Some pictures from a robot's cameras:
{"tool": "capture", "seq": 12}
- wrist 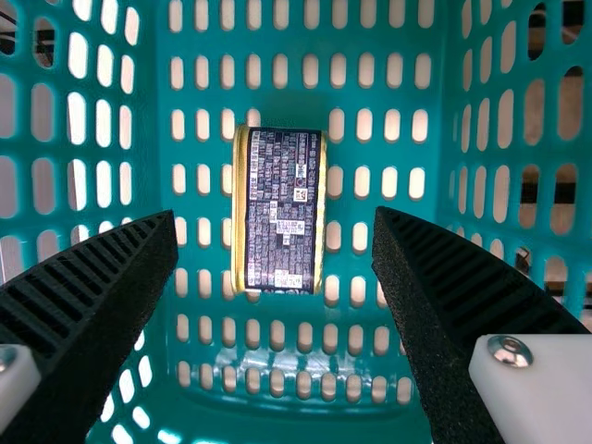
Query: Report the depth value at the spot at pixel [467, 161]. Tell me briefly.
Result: Around 205 millimeters.
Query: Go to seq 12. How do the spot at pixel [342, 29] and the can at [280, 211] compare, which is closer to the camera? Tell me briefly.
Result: The can at [280, 211] sits closer.
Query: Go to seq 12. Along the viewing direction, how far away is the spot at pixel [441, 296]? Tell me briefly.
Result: Close to 88 millimeters.
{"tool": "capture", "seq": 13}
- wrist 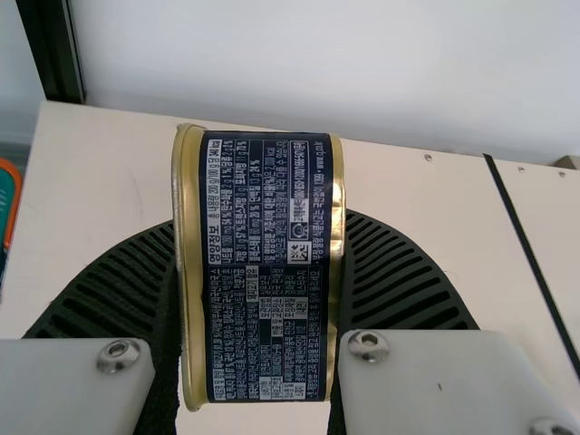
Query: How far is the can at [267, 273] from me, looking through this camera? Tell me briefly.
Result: Estimated at 101 millimeters.
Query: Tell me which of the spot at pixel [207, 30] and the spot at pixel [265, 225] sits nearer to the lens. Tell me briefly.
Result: The spot at pixel [265, 225] is in front.
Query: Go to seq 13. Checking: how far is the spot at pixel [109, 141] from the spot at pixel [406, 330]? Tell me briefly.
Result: Looks like 478 millimeters.
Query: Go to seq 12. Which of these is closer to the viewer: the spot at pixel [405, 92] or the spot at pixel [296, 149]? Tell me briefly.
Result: The spot at pixel [296, 149] is in front.
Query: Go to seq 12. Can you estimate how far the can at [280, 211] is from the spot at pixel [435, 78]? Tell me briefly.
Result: approx 136 millimeters
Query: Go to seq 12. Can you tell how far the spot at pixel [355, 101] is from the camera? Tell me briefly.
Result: The spot at pixel [355, 101] sits about 240 millimeters away.
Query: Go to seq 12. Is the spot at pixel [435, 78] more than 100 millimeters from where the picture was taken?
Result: Yes
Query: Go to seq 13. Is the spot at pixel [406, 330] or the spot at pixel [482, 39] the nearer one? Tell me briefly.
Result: The spot at pixel [406, 330] is in front.
